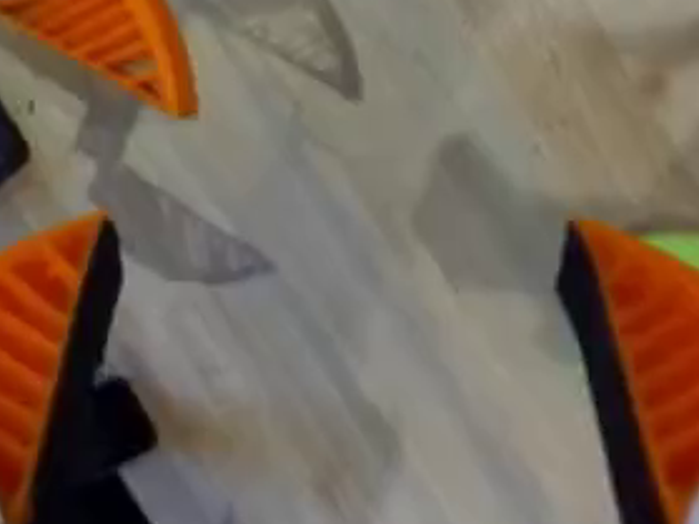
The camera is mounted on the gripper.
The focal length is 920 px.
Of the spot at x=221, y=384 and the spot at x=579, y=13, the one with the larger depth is the spot at x=221, y=384.
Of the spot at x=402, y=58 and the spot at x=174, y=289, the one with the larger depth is the spot at x=174, y=289.
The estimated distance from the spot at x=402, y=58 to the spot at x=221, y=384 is 0.202 meters.
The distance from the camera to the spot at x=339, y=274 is 0.465 meters.
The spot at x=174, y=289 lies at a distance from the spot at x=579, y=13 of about 0.253 meters.
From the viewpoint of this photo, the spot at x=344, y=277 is 0.465 meters away.
